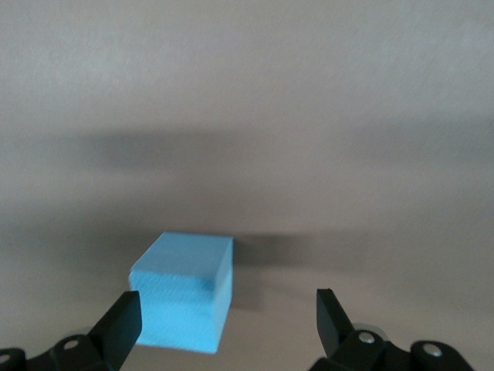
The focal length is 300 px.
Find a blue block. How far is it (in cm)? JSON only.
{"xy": [181, 277], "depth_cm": 18.9}
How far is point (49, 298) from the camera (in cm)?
28.2
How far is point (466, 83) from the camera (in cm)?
19.5
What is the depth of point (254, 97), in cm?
21.4
